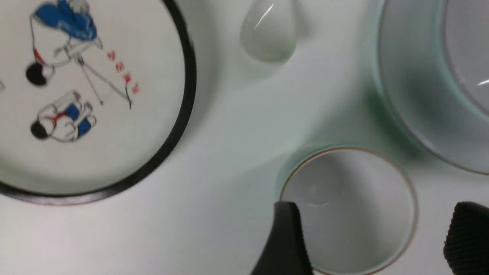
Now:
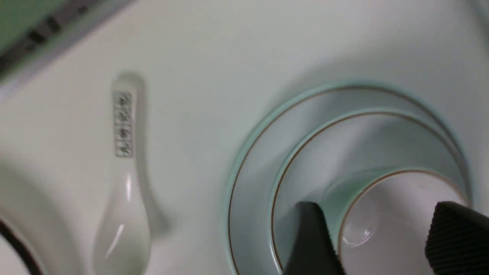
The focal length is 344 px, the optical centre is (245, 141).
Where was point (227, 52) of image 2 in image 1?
out of view
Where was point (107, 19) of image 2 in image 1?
out of view
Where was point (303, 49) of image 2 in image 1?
out of view
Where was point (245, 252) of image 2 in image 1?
[388, 61]
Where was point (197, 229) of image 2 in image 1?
[339, 36]
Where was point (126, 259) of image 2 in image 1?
[264, 52]
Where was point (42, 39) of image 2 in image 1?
out of view
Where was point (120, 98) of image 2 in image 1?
out of view
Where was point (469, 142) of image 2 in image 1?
out of view
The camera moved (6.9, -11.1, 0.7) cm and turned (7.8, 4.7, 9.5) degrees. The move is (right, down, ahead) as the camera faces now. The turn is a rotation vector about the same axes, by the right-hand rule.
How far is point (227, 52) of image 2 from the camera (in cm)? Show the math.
In image 1: out of view, so can't triangulate
Depth: about 24.0 cm
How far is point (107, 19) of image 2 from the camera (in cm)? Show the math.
In image 1: out of view, so can't triangulate
Depth: about 22.9 cm
